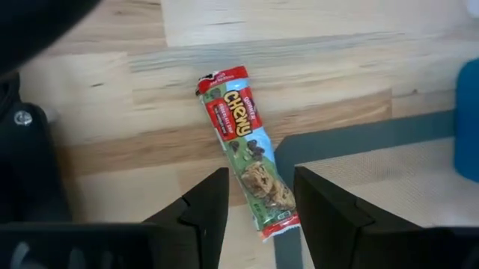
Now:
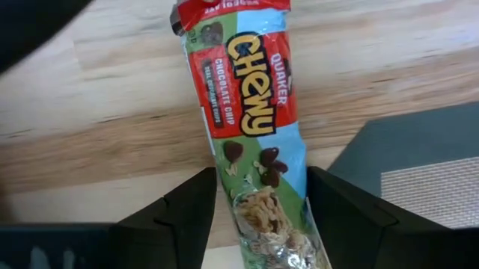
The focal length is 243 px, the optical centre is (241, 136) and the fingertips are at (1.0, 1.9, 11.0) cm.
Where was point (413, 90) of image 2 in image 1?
[307, 121]
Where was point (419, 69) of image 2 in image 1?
[309, 111]
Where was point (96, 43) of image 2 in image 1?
[144, 91]
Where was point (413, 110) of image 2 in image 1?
[307, 131]
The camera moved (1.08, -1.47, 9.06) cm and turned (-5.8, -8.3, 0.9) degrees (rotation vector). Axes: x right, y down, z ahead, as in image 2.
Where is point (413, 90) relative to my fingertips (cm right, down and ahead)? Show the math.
Same point in image 1: (307, 121)
Lens distortion: small
Without the rotation = (307, 121) rotated by (5.8, 8.3, -0.9) degrees = (347, 93)
Disparity in x = 347 - 413 = -66 px
Pixels from centre = 347 - 241 = 106 px
Depth = (focal length * move right - pixels from centre * move ahead) / disparity = (243 * 1.08 - 106 * 9.06) / (-66) = (262.44 - 960.36) / (-66) = -697.92 / (-66) = 10.6 cm
Right of the camera = (x - centre x) * depth / focal length = (413 - 241) * 10.6 / 243 = 7.5 cm
Down from the camera = (y - centre y) * depth / focal length = (90 - 136) * 10.6 / 243 = -2.0 cm
From the fingertips = (right, down, depth) - fingertips = (7.5, -2.0, 10.6) - (1.0, 1.9, 11.0) = (6.5, -3.9, -0.4) cm
Between the fingers? no
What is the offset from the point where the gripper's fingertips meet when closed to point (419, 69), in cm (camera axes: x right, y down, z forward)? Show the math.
Same point in image 1: (309, 111)
Lens distortion: small
Without the rotation = (309, 111) rotated by (5.8, 8.3, -0.9) degrees = (350, 82)
Disparity in x = 350 - 419 = -69 px
Pixels from centre = 350 - 241 = 109 px
Depth = (focal length * move right - pixels from centre * move ahead) / disparity = (243 * 1.08 - 109 * 9.06) / (-69) = (262.44 - 987.54) / (-69) = -725.1 / (-69) = 10.5 cm
Right of the camera = (x - centre x) * depth / focal length = (419 - 241) * 10.5 / 243 = 7.7 cm
Down from the camera = (y - centre y) * depth / focal length = (69 - 136) * 10.5 / 243 = -2.9 cm
From the fingertips = (right, down, depth) - fingertips = (7.7, -2.9, 10.5) - (1.0, 1.9, 11.0) = (6.7, -4.8, -0.5) cm
Between the fingers? no
